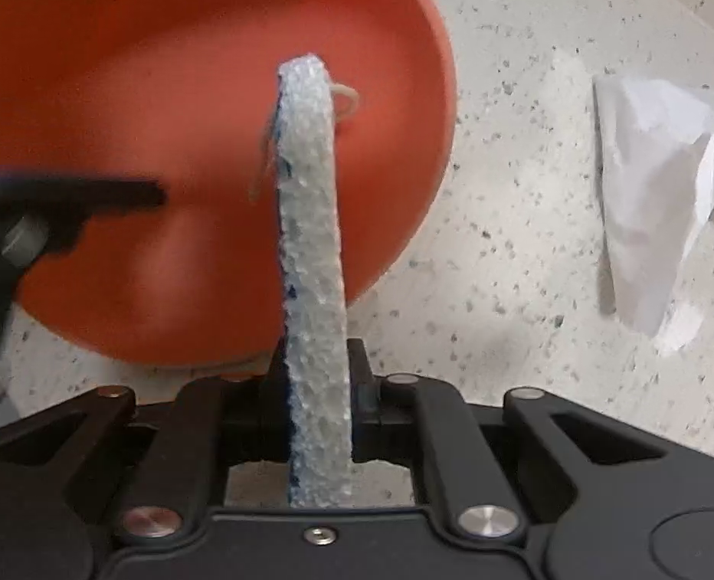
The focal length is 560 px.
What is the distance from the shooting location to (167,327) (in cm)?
16.4

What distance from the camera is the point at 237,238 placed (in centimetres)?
15.8

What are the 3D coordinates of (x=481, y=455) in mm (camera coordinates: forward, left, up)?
(74, -17, -23)

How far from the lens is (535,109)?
24.5 centimetres

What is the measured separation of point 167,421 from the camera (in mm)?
80

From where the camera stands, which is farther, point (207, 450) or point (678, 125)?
point (678, 125)

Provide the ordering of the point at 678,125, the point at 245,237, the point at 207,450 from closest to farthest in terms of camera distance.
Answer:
the point at 207,450 → the point at 245,237 → the point at 678,125

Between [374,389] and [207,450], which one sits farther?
[374,389]

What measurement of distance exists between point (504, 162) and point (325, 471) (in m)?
0.175

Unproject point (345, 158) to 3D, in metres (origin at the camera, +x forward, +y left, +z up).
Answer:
(0.136, 0.003, 0.032)

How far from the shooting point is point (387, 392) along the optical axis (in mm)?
104

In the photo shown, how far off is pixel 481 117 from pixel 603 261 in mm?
82

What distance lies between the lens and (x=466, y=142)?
0.232 metres

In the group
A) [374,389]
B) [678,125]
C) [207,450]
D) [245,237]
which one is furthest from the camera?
[678,125]

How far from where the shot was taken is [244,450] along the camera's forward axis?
9.4cm

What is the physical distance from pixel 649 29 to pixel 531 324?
21.6 centimetres

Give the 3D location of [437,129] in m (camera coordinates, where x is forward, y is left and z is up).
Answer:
(0.124, -0.018, 0.036)

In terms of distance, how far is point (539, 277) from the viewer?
208mm

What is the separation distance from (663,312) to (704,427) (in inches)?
2.34

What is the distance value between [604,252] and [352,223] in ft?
0.407

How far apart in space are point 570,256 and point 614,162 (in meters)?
0.048

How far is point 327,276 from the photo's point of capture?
93 millimetres
